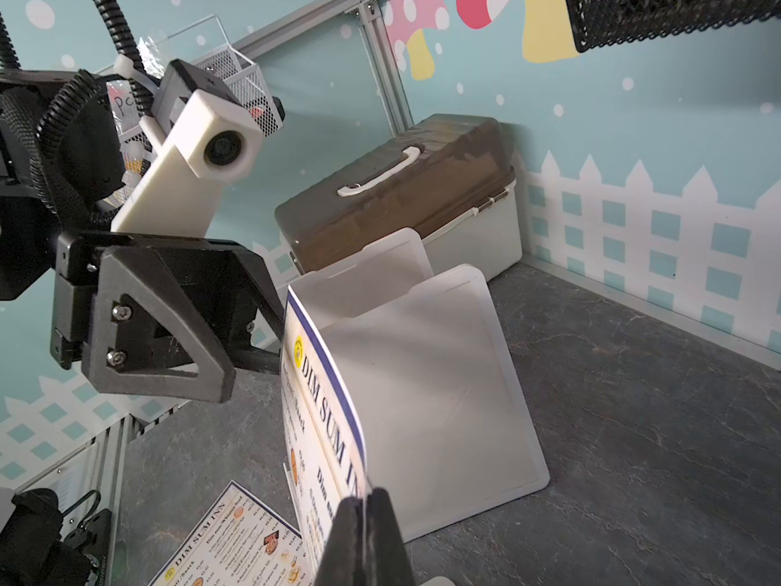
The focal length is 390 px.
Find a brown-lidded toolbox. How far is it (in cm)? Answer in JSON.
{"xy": [434, 180], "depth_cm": 52.4}
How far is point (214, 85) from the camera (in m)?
0.19
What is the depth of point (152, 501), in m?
0.57
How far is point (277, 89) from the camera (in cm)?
67.2
